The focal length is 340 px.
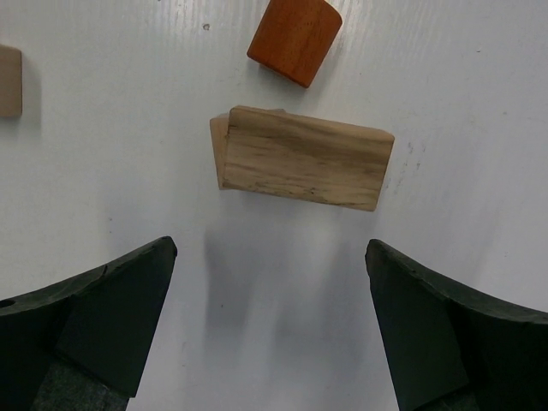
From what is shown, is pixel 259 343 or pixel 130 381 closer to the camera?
pixel 130 381

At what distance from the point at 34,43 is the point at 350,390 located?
25.9 centimetres

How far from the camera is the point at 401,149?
16.4cm

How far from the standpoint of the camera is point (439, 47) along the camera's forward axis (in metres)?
0.148

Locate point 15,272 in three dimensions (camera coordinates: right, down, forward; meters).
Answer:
(-0.155, 0.040, 0.194)

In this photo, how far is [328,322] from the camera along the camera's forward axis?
19.9 centimetres

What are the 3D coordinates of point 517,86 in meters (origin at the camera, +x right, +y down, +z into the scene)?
(0.109, -0.054, 0.153)

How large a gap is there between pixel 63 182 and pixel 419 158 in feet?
0.599

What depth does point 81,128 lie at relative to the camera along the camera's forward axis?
0.541 feet

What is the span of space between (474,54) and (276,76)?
0.089 m

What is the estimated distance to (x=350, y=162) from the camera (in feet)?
0.400

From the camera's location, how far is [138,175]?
6.78 inches

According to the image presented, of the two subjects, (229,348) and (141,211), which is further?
(229,348)

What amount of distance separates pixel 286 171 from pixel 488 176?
111 mm

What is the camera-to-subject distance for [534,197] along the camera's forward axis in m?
0.170

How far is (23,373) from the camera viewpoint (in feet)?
0.217

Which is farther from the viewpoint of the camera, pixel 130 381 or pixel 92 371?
pixel 130 381
